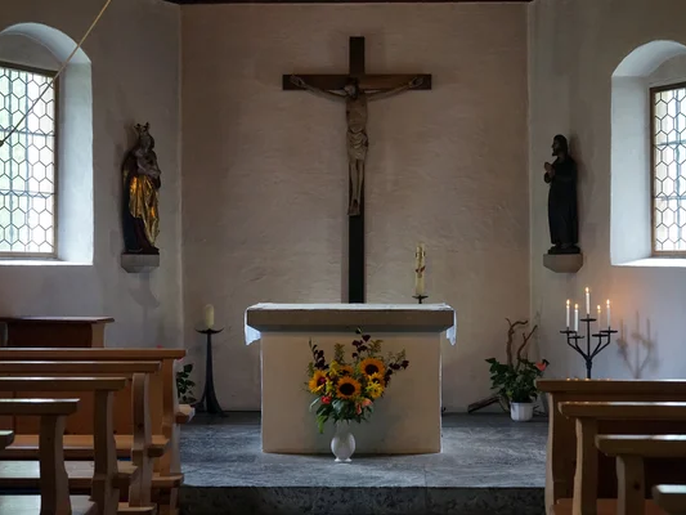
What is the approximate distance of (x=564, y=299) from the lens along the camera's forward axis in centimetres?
906

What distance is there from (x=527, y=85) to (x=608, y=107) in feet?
3.79

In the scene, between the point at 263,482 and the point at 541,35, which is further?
the point at 541,35

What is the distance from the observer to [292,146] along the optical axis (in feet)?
31.7

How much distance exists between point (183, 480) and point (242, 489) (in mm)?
337

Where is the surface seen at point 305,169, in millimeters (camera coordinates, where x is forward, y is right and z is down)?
(9653, -343, -811)

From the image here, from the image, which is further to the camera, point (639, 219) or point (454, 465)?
point (639, 219)

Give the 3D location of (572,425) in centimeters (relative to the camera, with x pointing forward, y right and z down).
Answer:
(454, 99, 73)

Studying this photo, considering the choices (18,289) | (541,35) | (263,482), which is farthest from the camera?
(541,35)

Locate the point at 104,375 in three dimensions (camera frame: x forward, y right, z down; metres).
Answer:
(5.06, -1.14, 0.57)

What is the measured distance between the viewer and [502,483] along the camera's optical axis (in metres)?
5.98

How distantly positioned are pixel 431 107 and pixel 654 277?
8.76 feet

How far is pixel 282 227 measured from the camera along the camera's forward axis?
9.65 meters

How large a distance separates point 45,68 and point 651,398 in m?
5.97

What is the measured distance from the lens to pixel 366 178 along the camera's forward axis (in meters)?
9.61

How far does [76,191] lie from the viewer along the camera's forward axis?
8.74m

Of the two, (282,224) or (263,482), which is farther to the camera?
(282,224)

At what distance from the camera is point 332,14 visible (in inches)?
379

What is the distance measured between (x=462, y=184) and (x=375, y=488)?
14.0 feet

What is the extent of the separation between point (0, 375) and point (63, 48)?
4.21 metres

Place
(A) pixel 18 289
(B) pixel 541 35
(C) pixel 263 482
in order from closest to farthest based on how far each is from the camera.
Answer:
(C) pixel 263 482
(A) pixel 18 289
(B) pixel 541 35

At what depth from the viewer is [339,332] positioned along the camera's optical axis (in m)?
6.80

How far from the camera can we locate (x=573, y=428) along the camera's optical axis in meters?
4.54
